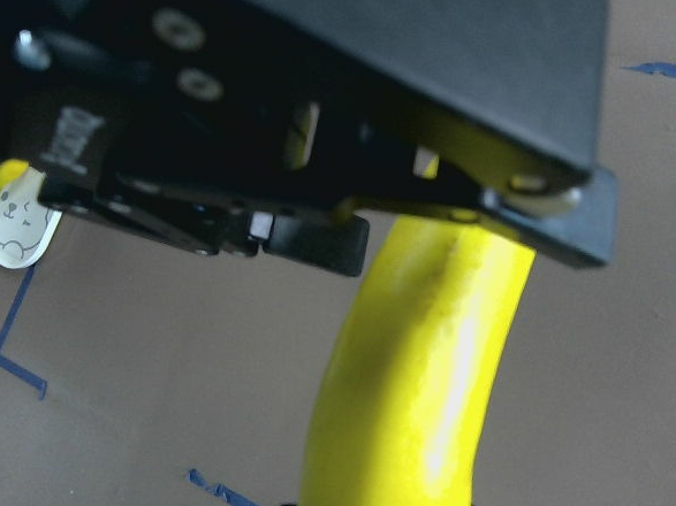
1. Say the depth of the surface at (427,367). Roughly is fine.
12 cm, roughly.
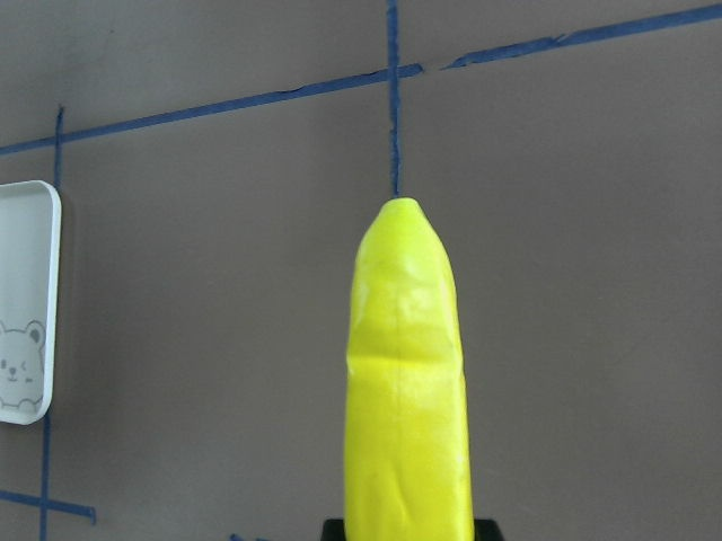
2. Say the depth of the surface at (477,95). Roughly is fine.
41 cm, roughly.
